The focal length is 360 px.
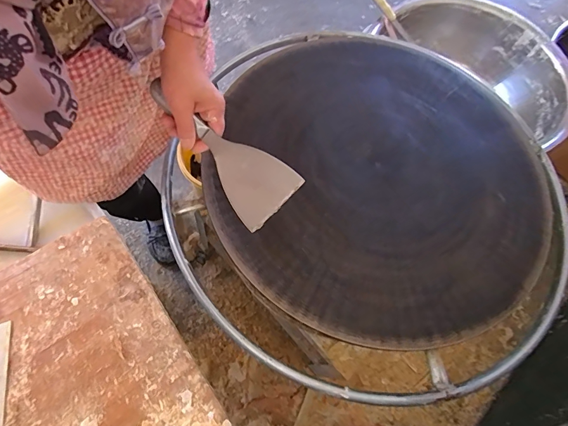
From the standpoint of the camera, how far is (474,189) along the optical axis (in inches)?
24.41

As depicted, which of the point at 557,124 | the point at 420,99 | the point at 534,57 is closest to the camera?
the point at 420,99

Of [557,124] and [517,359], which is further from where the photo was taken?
[557,124]

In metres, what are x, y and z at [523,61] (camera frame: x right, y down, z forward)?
(0.670, -0.427, 1.068)

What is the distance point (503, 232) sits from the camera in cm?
59.0

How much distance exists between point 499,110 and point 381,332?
1.580 ft

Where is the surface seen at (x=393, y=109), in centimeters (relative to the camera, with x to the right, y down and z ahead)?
(20.2, -19.2, 68.6)

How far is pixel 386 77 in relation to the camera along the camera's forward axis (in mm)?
717

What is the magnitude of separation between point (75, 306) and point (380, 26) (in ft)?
3.422

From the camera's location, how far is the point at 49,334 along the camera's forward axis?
0.473m

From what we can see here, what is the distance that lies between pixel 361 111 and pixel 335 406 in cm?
75.9

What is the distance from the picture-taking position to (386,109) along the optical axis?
685 millimetres

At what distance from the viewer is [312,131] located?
0.648m

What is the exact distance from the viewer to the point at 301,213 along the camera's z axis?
573 millimetres

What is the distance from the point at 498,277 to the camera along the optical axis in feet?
1.838

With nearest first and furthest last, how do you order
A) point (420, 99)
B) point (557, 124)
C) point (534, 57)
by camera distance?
point (420, 99) < point (557, 124) < point (534, 57)

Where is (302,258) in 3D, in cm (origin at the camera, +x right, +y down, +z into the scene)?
(2.6, 6.8, 54.5)

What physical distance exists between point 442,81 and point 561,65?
50.0 centimetres

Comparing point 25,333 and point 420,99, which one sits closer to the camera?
point 25,333

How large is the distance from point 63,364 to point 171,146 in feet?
1.230

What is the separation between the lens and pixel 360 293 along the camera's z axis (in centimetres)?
53.5

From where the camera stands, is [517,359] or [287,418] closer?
[517,359]

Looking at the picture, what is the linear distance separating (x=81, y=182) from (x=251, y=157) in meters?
0.374
